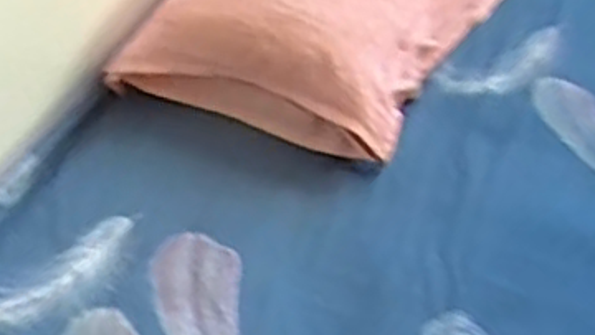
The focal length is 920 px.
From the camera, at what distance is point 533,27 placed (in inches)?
53.47

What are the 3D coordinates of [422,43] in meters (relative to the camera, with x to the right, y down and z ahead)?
(0.173, -0.172, 1.288)

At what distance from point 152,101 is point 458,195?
407 mm

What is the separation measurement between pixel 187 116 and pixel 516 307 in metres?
0.47

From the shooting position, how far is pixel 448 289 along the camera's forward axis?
1054mm

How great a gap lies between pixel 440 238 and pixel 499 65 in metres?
0.33

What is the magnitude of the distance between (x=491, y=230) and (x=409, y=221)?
98 millimetres

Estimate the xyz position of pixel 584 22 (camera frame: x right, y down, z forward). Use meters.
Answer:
(0.420, -0.214, 1.369)

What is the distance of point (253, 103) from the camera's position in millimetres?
1153

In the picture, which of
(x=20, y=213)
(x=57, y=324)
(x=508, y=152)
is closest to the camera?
(x=57, y=324)

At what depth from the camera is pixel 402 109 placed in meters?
1.21

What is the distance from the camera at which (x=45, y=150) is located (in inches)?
44.17

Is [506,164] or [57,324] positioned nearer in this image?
[57,324]

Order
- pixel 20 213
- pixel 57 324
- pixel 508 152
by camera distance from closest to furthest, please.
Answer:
pixel 57 324 → pixel 20 213 → pixel 508 152

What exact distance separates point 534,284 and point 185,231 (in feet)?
1.34

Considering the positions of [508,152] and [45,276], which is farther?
[508,152]

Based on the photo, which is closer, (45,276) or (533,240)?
(45,276)

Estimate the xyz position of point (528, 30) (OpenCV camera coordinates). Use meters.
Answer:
(0.335, -0.200, 1.357)

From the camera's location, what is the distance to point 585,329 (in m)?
1.07

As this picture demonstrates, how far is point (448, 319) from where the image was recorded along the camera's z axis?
1032 mm

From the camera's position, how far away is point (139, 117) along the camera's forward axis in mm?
1189

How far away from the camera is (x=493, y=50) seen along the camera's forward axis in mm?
1341

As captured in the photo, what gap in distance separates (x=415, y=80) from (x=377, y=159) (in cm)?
16.9
